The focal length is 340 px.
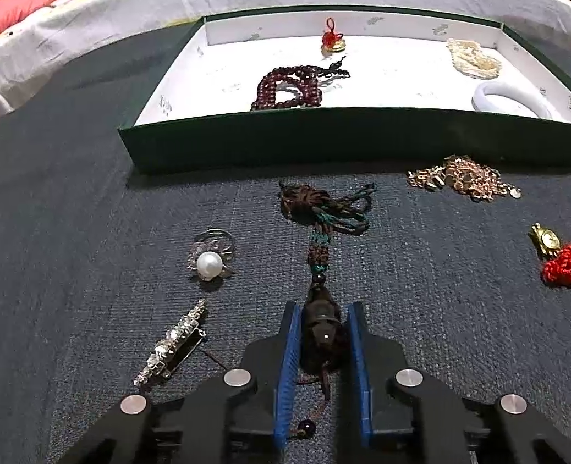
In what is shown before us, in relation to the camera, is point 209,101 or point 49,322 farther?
point 209,101

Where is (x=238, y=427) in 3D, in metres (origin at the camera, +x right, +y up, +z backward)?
(-0.012, -0.043, -0.066)

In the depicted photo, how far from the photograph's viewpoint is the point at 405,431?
62 mm

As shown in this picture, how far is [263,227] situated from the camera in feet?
0.521

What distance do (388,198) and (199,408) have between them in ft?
0.435

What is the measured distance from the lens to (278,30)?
30.0cm

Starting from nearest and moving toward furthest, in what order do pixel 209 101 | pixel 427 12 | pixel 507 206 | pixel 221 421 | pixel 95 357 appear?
pixel 221 421 → pixel 95 357 → pixel 507 206 → pixel 209 101 → pixel 427 12

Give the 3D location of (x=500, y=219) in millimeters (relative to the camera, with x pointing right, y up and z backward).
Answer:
(110, 7, -150)

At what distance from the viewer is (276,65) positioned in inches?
10.38

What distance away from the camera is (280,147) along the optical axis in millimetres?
174

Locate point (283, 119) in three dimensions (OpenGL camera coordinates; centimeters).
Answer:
(-0.2, 5.5, -15.8)

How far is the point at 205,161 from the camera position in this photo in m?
0.182

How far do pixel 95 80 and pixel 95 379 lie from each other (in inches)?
13.29

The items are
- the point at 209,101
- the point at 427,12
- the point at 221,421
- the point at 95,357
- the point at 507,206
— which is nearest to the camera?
the point at 221,421

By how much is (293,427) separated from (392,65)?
0.896ft

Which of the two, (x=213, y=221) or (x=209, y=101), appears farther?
(x=209, y=101)

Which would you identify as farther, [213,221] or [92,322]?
[213,221]

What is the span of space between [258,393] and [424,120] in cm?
14.5

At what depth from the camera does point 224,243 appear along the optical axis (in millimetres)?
155

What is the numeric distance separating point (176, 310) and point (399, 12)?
334 millimetres

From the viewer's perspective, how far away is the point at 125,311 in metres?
0.137

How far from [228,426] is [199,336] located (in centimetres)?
6.5

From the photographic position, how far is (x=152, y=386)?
116mm
